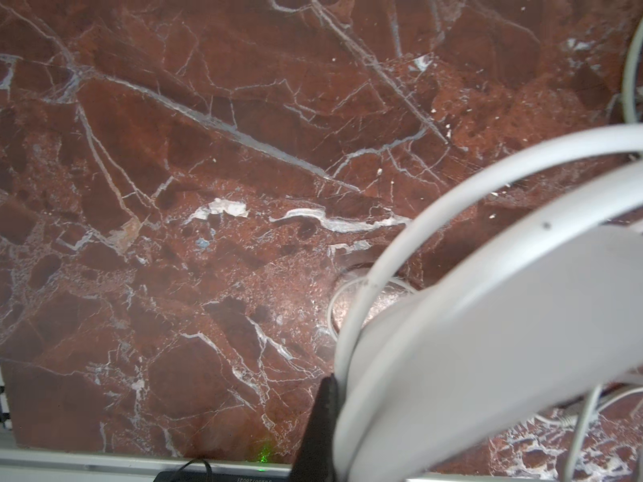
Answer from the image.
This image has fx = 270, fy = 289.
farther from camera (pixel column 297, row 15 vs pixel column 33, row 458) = pixel column 33, row 458
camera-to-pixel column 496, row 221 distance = 21 centimetres
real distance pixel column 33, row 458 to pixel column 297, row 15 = 46 centimetres
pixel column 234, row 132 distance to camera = 22 centimetres
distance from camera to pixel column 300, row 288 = 24 centimetres
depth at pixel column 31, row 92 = 23 centimetres
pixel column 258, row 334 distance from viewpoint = 25 centimetres
